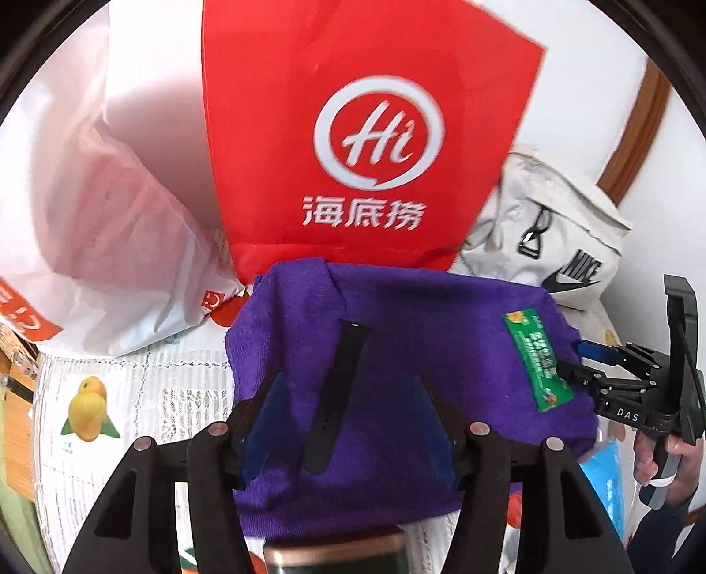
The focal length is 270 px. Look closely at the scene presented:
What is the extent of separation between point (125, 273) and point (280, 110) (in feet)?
0.455

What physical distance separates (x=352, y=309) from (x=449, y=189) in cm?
13.7

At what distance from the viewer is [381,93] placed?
123 mm

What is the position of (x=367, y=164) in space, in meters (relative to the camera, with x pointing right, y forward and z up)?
(0.013, 0.165, 0.096)

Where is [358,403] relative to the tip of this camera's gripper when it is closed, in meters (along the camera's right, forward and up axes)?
(0.008, 0.073, -0.041)

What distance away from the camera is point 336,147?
15.2 centimetres

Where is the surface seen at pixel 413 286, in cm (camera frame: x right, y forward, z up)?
(6.2, 25.6, 2.0)

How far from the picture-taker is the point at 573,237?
9.46 inches

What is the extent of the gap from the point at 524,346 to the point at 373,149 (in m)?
0.257

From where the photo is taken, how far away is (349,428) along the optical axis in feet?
0.628

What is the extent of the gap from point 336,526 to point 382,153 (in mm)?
235

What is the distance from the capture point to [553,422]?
0.692 feet

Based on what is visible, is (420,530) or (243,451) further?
(420,530)

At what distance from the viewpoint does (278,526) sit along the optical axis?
110 mm

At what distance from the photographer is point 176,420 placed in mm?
171

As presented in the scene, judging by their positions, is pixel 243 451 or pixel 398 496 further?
pixel 398 496

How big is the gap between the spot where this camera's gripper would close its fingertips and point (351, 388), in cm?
8.5

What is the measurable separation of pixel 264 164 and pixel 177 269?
104 millimetres

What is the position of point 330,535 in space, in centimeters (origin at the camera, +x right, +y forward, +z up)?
(-1.0, 11.2, -12.9)

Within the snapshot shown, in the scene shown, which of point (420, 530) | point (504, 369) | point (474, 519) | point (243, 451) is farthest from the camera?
point (504, 369)

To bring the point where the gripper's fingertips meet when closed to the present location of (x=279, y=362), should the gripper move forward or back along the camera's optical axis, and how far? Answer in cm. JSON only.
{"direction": "forward", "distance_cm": 6.6}

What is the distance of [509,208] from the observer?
254 mm

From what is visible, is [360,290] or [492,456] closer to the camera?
[492,456]

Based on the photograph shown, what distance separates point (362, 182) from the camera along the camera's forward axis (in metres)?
0.177

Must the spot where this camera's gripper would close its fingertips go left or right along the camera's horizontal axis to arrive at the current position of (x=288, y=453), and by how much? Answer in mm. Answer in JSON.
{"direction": "left", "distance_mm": 41}

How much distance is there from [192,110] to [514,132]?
0.933 feet

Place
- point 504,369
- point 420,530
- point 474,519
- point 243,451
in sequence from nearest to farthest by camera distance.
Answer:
point 474,519
point 243,451
point 420,530
point 504,369
